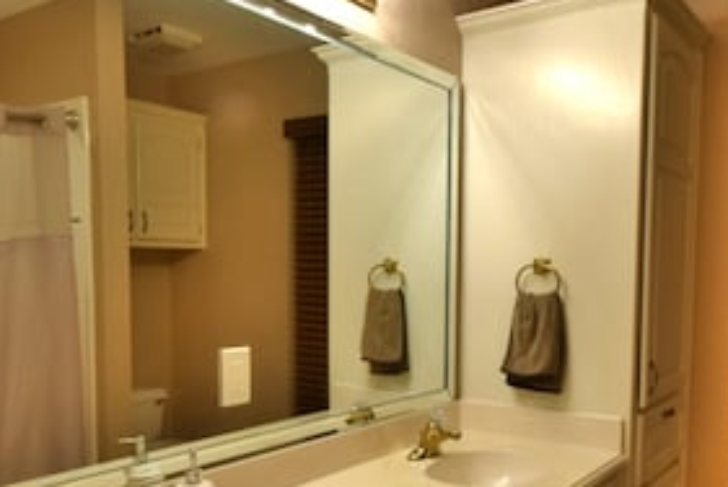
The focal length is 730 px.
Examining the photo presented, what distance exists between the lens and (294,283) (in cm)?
187

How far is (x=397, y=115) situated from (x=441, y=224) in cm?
36

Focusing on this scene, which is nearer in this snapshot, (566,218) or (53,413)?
(53,413)

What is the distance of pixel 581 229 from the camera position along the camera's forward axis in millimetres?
2090

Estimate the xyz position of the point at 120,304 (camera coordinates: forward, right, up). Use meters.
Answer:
(1.45, -0.48, -0.13)

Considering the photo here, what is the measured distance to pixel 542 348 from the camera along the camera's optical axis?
2091 mm

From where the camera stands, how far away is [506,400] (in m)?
2.22

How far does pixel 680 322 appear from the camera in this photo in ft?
7.62

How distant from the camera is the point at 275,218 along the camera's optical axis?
184cm

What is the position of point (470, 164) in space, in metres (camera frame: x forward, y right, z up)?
(2.32, 0.33, 0.23)

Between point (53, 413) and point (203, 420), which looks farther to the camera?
point (203, 420)

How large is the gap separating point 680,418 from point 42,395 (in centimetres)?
198

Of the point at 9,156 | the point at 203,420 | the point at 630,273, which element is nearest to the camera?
the point at 9,156

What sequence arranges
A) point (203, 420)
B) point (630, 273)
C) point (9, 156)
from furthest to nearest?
point (630, 273) > point (203, 420) > point (9, 156)

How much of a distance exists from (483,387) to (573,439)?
327 millimetres

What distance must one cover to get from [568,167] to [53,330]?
4.76 ft

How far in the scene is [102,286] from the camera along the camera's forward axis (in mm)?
1425

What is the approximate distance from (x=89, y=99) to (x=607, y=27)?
4.53 ft

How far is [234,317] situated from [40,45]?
682 millimetres

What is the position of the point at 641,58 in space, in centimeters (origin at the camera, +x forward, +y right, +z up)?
(202, 74, 48)

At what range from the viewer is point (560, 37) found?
215cm

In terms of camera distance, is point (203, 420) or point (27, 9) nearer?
point (27, 9)

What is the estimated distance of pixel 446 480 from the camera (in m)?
1.97
